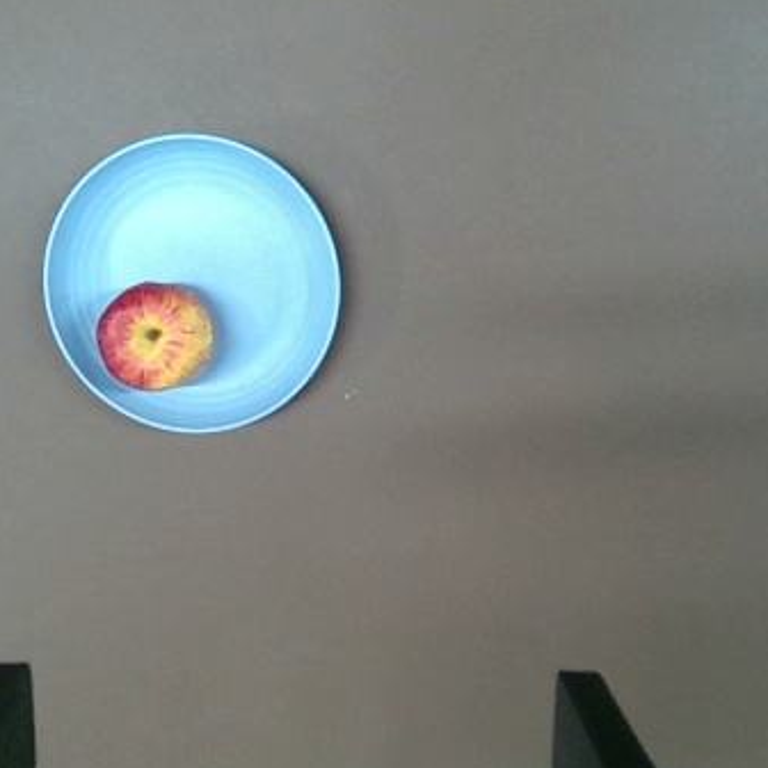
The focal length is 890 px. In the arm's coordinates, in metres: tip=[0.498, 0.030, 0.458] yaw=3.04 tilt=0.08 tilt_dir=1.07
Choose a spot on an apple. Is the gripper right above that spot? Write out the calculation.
Apple: at (154, 337)
Where the gripper would land: (359, 365)
Gap right in the image ≈ -0.129 m
Gap up in the image ≈ 0.028 m
Image right, in the arm's axes = (cos(yaw), sin(yaw)) = (cos(3.04), sin(3.04)) = (-0.995, 0.101)
Image up, in the arm's axes = (-sin(yaw), cos(yaw)) = (-0.101, -0.995)
Move = gap right × image right + gap up × image up = -0.129 × (-0.995, 0.101) + 0.028 × (-0.101, -0.995) = (0.126, -0.041) m
Target = tip + move = (0.498, 0.030) + (0.126, -0.041) = (0.624, -0.011) m
Length of the move = √(0.126² + (-0.041)²) = 0.133 m
Lined up (within 0.02 m)? 0.133 ≥ 0.02, so no
